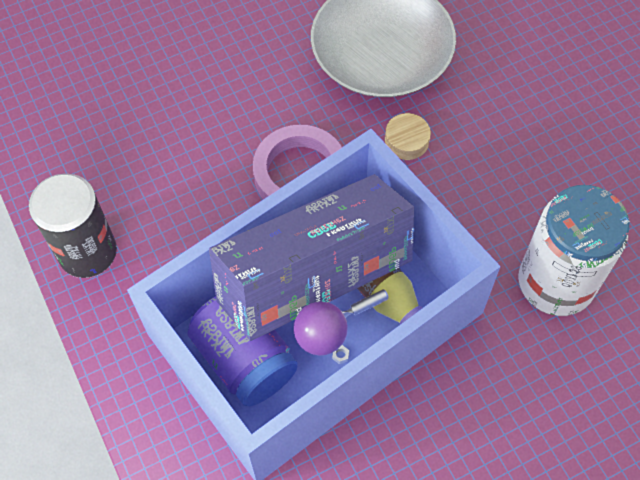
1. I need the actual distance from the can at 73,225 to the bowl at 383,44, not the on-screen one. A rough figure will do.
463 mm
2. how far the point at 199,372 from the jar at 573,249
A rough figure will do.
369 mm
3. which of the point at 354,55 and the ball at 320,328 does the camera see from farther away
the point at 354,55
4. Report the depth value at the can at 73,225. A rough figure will do.
963 mm
